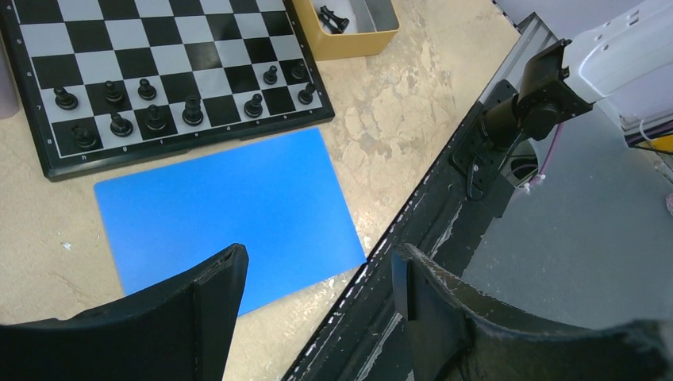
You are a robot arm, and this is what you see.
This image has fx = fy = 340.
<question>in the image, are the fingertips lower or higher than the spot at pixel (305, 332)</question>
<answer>The fingertips are higher in the image.</answer>
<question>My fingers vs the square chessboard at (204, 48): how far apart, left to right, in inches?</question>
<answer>Roughly 5.4 in left for the square chessboard at (204, 48).</answer>
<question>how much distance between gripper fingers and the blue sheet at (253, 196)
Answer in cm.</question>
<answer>It measures 22.0 cm.</answer>
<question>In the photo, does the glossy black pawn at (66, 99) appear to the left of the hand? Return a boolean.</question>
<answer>True</answer>
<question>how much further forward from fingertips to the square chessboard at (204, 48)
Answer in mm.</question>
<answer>273 mm or so.</answer>
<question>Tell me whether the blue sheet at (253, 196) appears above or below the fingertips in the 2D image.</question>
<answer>The blue sheet at (253, 196) appears above the fingertips in the 2D image.</answer>
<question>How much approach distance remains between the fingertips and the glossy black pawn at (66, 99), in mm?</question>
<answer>The glossy black pawn at (66, 99): 176 mm.</answer>
